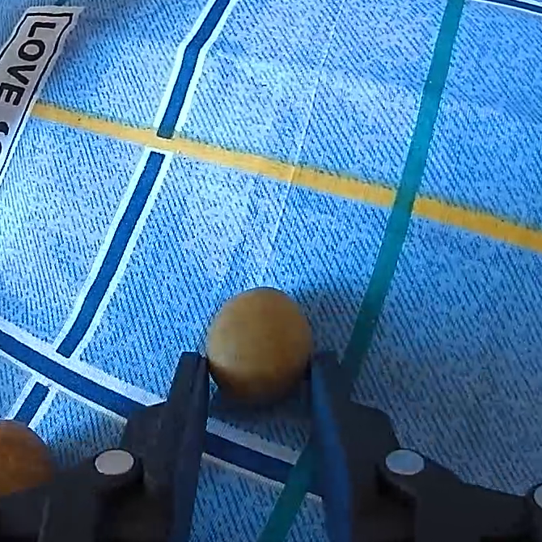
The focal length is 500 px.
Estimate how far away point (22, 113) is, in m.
0.18
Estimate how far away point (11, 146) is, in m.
0.17
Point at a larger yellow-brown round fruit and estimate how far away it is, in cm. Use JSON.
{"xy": [257, 340], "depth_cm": 11.4}
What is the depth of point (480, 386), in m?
0.12
